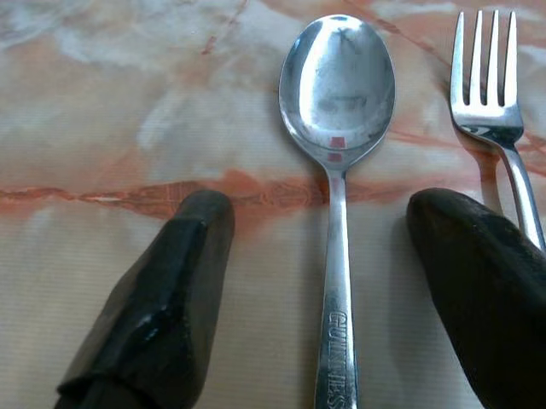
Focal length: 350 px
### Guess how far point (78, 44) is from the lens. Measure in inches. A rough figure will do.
approx. 6 inches

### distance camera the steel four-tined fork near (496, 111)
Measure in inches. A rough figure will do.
approx. 5 inches

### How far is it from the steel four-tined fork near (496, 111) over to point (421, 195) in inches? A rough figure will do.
approx. 2 inches

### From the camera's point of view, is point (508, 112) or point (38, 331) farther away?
point (508, 112)

